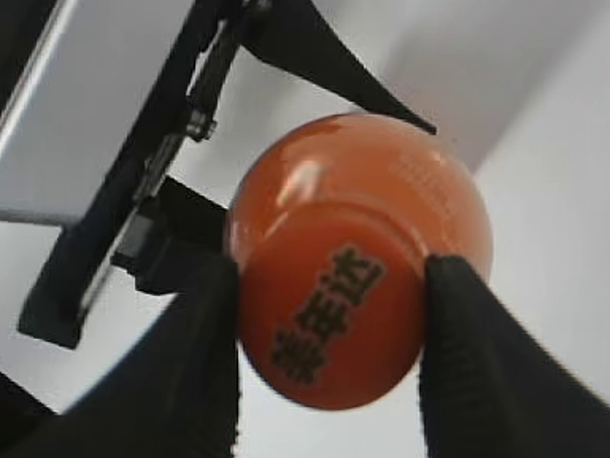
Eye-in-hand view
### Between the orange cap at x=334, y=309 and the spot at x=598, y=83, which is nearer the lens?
It's the orange cap at x=334, y=309.

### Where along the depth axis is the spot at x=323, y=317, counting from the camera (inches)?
4.4 in or so.

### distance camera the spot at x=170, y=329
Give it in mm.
97 mm from the camera.

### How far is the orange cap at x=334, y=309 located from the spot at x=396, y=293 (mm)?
approx 9 mm

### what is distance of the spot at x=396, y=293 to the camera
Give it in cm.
It's 11.2 cm away.

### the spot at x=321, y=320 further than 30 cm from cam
No.

